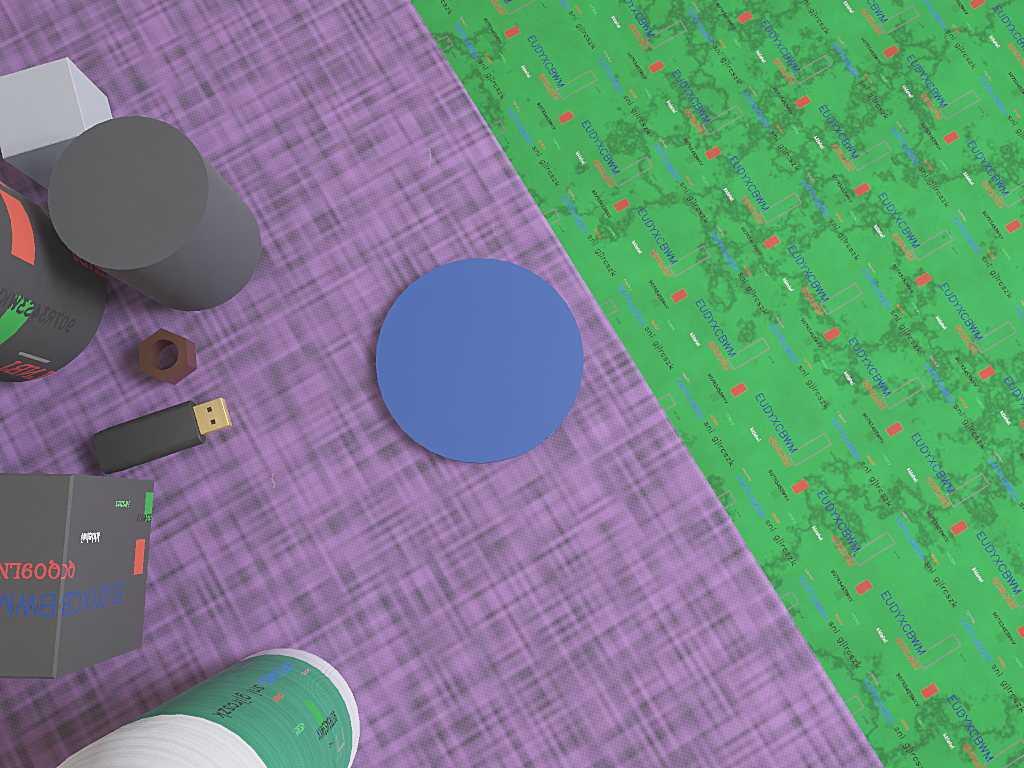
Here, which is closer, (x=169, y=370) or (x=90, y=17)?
(x=169, y=370)

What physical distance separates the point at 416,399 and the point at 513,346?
1.78 inches

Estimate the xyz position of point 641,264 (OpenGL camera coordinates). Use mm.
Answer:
(189, 174, -1232)

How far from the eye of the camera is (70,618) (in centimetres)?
27.9

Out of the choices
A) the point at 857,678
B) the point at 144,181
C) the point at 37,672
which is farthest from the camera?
the point at 857,678

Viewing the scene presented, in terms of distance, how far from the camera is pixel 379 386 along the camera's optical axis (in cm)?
34.5

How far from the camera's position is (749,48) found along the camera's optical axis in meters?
1.281

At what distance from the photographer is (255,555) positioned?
339 mm

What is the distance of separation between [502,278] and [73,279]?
0.166 meters

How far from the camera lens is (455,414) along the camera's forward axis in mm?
343

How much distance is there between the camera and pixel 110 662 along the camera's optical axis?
33.3 centimetres

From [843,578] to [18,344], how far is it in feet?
3.628

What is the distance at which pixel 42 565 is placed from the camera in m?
0.275

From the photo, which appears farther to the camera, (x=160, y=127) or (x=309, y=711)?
(x=160, y=127)

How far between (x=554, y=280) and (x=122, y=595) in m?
0.209

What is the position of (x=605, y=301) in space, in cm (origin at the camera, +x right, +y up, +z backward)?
(13.6, 12.0, -122.4)

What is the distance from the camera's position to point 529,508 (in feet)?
1.121
